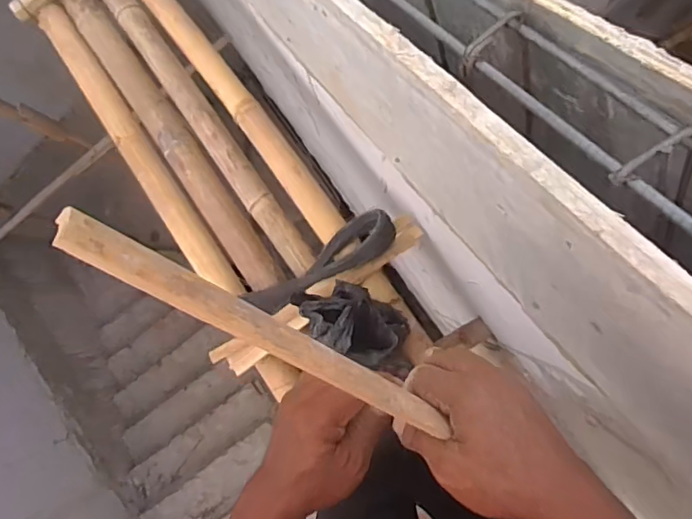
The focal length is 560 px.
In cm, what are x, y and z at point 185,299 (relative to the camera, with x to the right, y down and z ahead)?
(-7.0, 1.8, 24.2)

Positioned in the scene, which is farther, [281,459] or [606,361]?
[606,361]

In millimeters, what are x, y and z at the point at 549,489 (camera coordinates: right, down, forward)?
(115, 130, 324)

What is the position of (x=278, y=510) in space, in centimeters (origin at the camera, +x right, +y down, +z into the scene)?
(-4.6, 17.1, 38.0)

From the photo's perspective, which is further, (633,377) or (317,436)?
(633,377)

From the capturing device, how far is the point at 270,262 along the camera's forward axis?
130.8 centimetres

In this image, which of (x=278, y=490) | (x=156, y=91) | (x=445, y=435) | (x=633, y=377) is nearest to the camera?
(x=445, y=435)

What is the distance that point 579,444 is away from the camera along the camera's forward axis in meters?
1.202

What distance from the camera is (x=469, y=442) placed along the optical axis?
33.0 cm

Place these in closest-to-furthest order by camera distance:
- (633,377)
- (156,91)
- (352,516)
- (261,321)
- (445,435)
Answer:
(261,321)
(445,435)
(633,377)
(352,516)
(156,91)

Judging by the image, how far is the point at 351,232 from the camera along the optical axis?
122.5 centimetres

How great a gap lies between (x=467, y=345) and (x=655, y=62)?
1060 mm

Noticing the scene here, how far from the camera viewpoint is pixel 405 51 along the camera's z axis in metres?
0.476

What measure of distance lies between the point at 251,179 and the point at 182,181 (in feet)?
0.576

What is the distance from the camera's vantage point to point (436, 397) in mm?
354

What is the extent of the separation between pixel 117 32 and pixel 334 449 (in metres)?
1.395

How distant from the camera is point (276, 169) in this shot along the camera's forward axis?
1.330m

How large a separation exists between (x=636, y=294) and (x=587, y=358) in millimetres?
249

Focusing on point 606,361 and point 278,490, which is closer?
point 278,490

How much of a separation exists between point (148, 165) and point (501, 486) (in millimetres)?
1216

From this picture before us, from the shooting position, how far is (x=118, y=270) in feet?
0.733

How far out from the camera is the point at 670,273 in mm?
323

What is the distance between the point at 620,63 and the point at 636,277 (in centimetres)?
16.8
